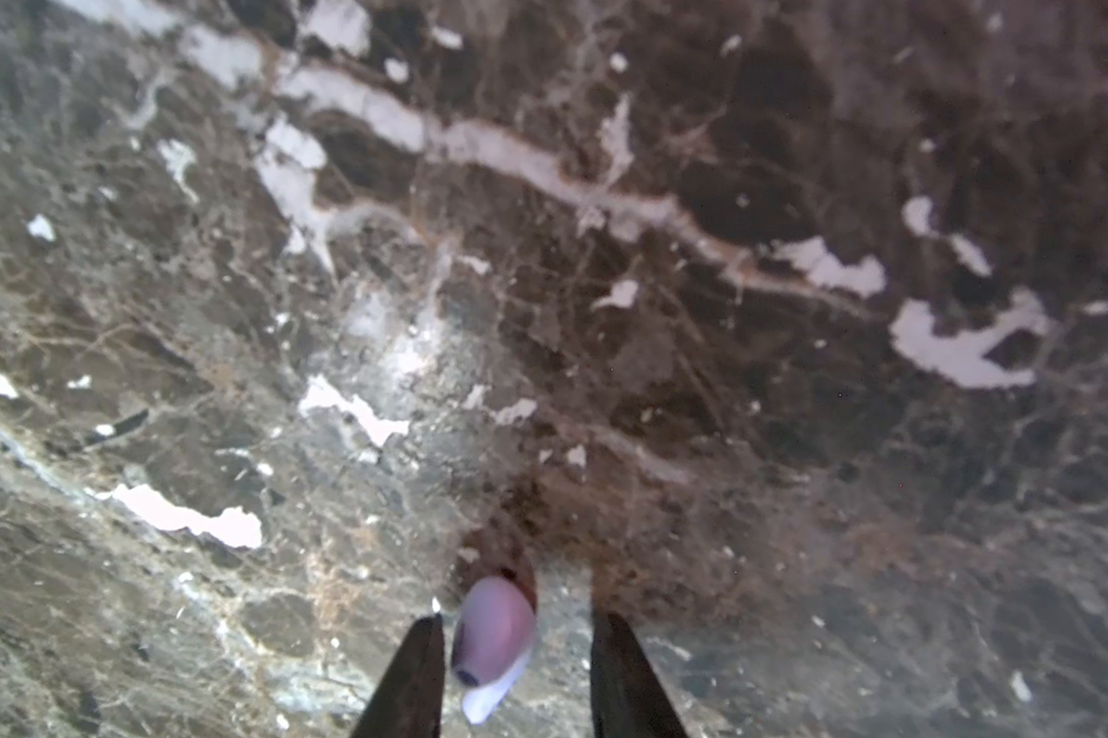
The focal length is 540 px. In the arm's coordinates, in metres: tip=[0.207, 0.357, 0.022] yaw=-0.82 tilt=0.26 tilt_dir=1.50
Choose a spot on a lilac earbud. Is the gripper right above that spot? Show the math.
Lilac earbud: pixel (495, 631)
Going straight down, the gripper lands at: (507, 645)
Offset right in the image ≈ -0.002 m
Offset up in the image ≈ 0.004 m
Image right, in the arm's axes = (cos(yaw), sin(yaw)) = (cos(-0.82), sin(-0.82)) = (0.682, -0.731)
Image up, in the arm's axes = (-sin(yaw), cos(yaw)) = (0.731, 0.682)
Move = offset right × image right + offset up × image up = -0.002 × (0.682, -0.731) + 0.004 × (0.731, 0.682) = (0.002, 0.004) m
Goal = tip + move = (0.207, 0.357) + (0.002, 0.004) = (0.209, 0.361) m
Length of the move = √(0.002² + 0.004²) = 0.004 m
Lined up (within 0.02 m)? 0.004 < 0.02, so yes
